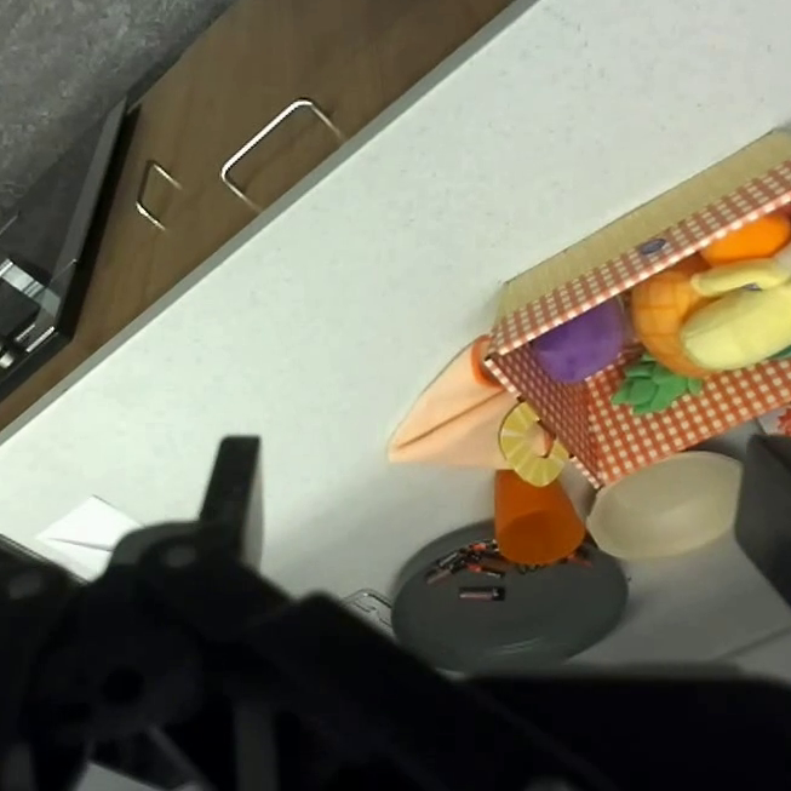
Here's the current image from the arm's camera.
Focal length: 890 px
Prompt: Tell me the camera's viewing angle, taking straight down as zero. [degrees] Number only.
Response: 40

